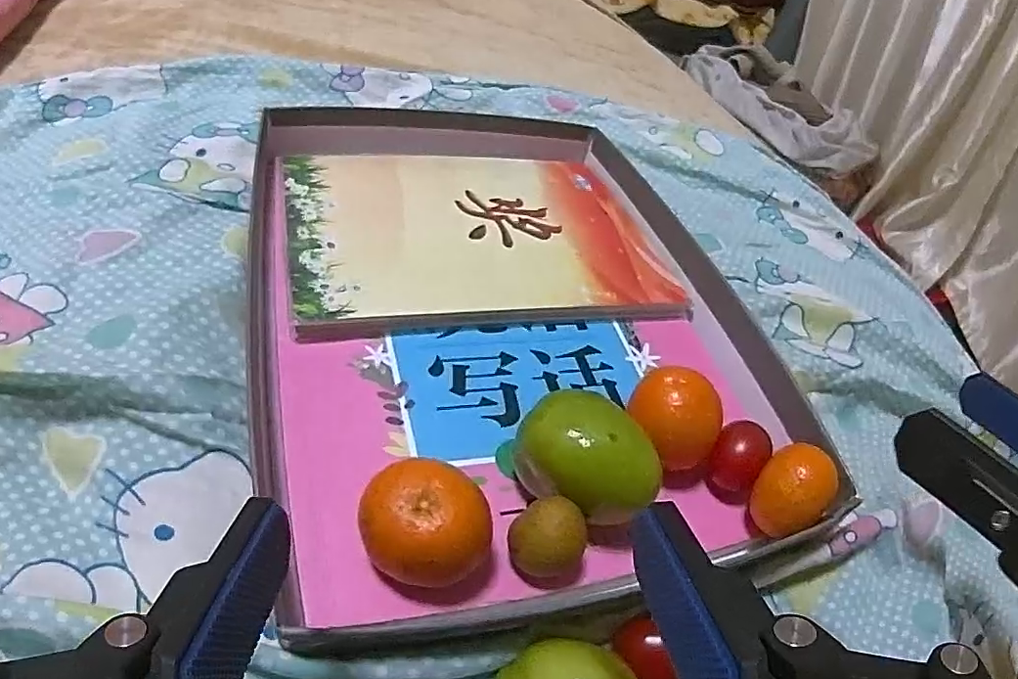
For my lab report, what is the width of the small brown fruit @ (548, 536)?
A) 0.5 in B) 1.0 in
B) 1.0 in
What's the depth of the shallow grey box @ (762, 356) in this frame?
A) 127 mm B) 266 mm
B) 266 mm
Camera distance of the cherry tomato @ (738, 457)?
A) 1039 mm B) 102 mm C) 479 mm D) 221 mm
D) 221 mm
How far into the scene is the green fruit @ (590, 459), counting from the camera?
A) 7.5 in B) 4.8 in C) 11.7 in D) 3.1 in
A) 7.5 in
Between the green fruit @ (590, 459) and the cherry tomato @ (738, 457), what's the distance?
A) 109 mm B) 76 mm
B) 76 mm
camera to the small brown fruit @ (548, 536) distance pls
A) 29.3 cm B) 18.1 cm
B) 18.1 cm
